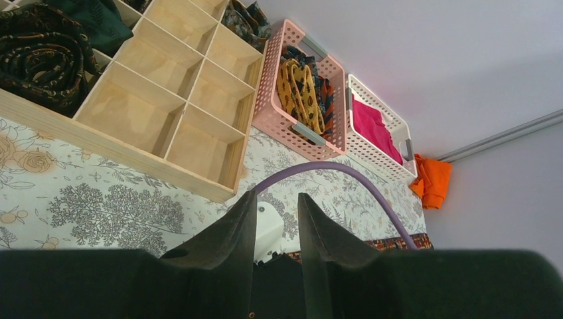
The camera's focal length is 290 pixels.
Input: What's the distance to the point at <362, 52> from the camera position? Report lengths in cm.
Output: Approximately 72.6 cm.
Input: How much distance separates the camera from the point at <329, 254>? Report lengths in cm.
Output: That's 7.2 cm.
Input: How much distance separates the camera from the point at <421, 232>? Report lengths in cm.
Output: Close to 87.7 cm.
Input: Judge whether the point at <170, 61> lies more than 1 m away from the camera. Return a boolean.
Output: false
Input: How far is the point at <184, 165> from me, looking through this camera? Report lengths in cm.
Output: Its depth is about 44.0 cm.
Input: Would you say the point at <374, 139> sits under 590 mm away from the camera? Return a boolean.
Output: false
